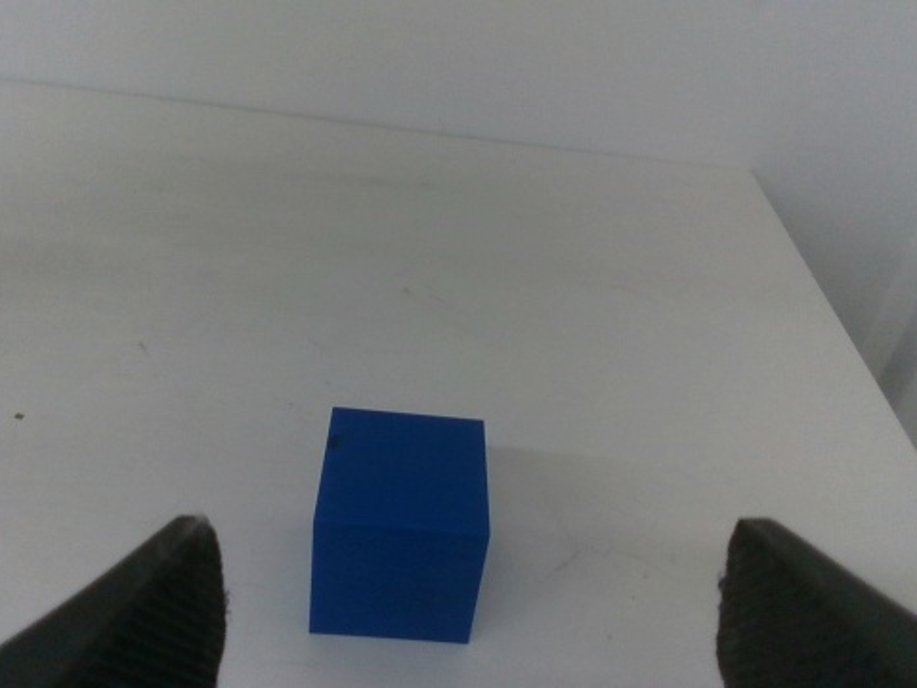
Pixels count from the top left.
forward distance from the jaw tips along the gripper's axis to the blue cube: 10.7 centimetres
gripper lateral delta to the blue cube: 1.4 centimetres left
